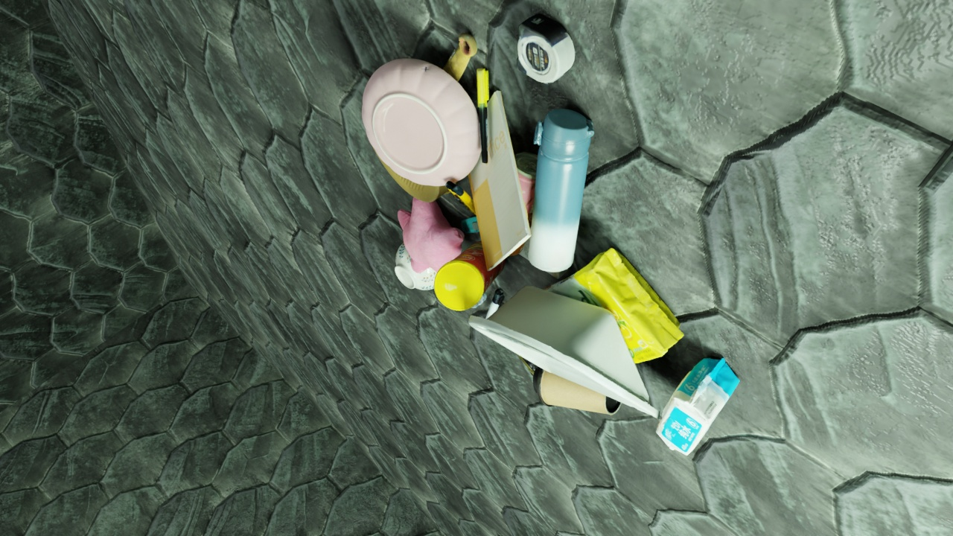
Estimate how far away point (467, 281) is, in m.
1.01
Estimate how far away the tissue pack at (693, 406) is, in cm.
94.4
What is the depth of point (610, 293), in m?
0.96
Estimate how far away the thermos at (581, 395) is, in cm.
115.7
